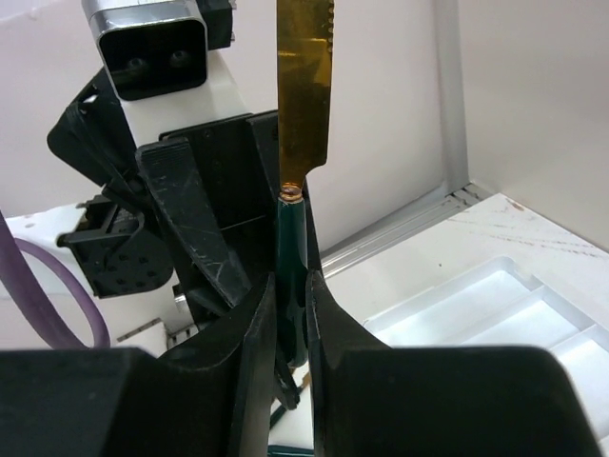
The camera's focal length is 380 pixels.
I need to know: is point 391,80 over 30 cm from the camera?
yes
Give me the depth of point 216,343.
~8.0 cm
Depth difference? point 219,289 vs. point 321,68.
~5.1 cm
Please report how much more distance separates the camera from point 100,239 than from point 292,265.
~11.7 cm
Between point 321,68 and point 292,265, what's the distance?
~6.8 cm
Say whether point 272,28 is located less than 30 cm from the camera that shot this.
no
